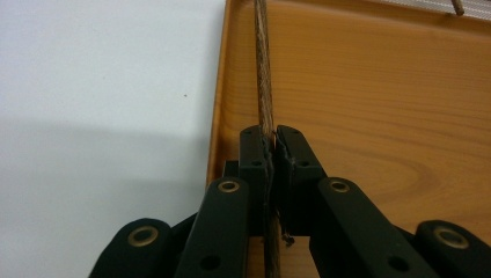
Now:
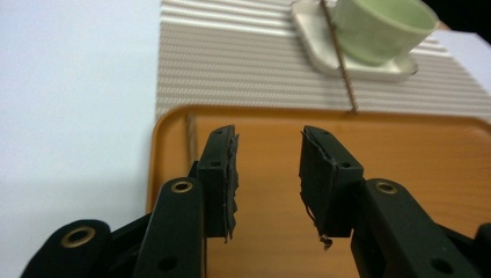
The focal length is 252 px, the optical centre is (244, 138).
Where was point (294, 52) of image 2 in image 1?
out of view
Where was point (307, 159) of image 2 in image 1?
on the gripper
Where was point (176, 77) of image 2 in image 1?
out of view
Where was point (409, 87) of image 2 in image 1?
out of view
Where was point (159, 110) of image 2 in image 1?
out of view
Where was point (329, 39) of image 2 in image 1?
out of view
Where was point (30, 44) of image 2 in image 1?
out of view
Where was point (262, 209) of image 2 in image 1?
[342, 89]
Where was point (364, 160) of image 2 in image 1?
[463, 67]
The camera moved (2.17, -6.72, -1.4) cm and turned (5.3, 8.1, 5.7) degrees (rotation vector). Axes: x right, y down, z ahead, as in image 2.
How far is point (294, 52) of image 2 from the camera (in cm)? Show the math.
Same point in image 1: out of view, so can't triangulate
Depth ≈ 30.2 cm
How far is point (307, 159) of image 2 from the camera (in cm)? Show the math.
Same point in image 1: it moves with the camera, so can't triangulate
Depth ≈ 9.5 cm
